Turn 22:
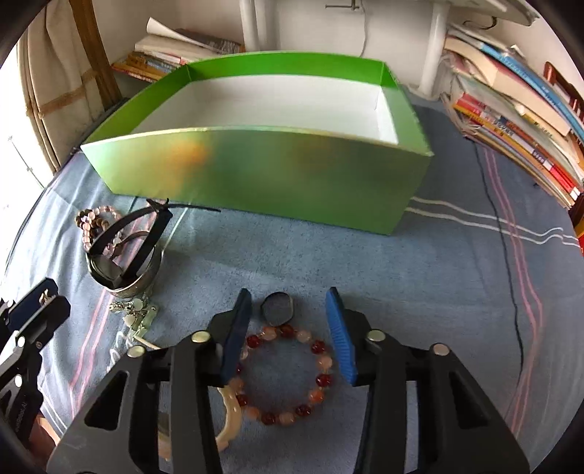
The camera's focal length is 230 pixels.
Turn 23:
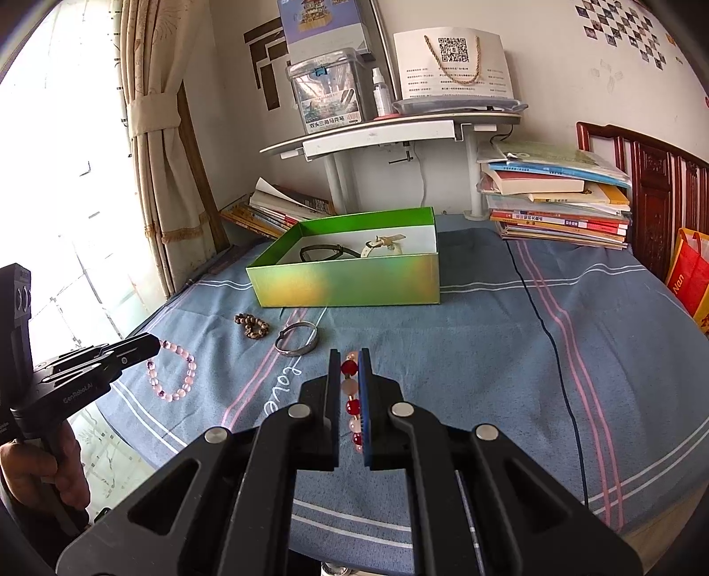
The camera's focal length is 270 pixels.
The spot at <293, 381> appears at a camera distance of 0.28 m.
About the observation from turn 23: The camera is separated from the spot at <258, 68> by 0.57 m.
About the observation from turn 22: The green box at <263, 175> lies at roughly 0.13 m from the camera.
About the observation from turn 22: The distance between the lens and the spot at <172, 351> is 0.07 m.
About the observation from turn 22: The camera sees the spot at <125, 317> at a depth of 0.12 m.
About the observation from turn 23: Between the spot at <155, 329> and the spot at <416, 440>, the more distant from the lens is the spot at <155, 329>.
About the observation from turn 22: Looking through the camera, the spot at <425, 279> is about 0.13 m away.
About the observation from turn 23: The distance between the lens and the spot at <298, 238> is 0.55 m.
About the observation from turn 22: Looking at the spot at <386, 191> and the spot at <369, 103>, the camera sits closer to the spot at <386, 191>.
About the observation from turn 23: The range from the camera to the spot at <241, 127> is 0.68 m.
